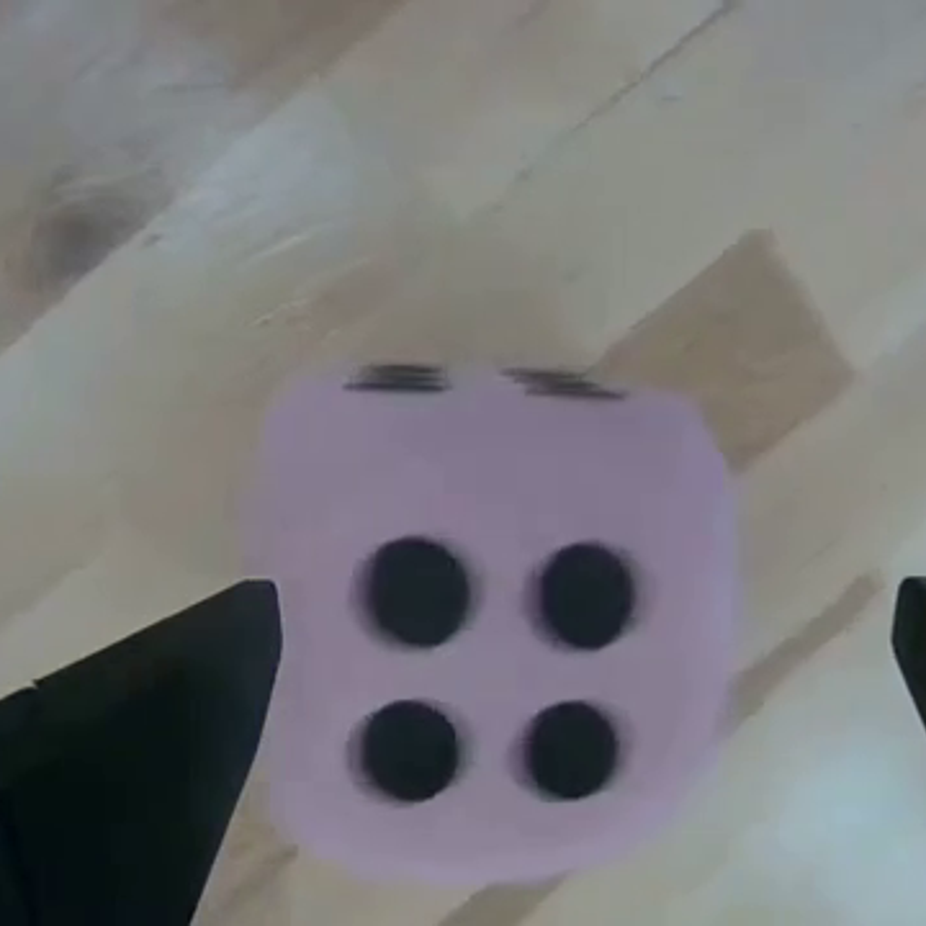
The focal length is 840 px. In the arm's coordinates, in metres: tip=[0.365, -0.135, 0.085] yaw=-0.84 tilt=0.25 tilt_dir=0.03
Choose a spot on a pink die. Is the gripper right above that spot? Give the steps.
Pink die: pixel (492, 526)
Going straight down, the gripper lands at: (574, 583)
Error right in the image ~ -0.012 m
Error up in the image ~ 0.009 m
Image right, in the arm's axes = (cos(yaw), sin(yaw)) = (cos(-0.84), sin(-0.84)) = (0.667, -0.745)
Image up, in the arm's axes = (-sin(yaw), cos(yaw)) = (0.745, 0.667)
Move = error right * image right + error up * image up = -0.012 * (0.667, -0.745) + 0.009 * (0.745, 0.667) = (-0.001, 0.015) m
New position = tip + move = (0.365, -0.135) + (-0.001, 0.015) = (0.364, -0.120) m
Length of the move = sqrt((-0.001)**2 + 0.015**2) = 0.015 m
Lined up (within 0.02 m)? 0.015 < 0.02, so yes
